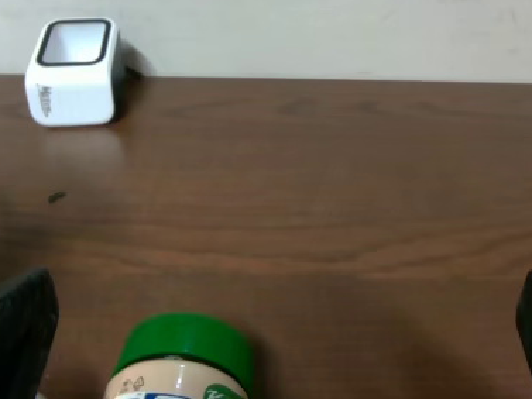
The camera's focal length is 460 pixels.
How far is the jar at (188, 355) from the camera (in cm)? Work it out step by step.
True size ≈ 6.0 cm
Edge pixels: (120, 355), (251, 355)
Size in the image = 251 - 120 = 131 px
Depth = focal length * true size / size in the image = 460 * 6.0 / 131 = 21.1 cm
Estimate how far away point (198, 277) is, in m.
0.320
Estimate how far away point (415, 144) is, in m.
0.478
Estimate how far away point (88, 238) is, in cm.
35.1
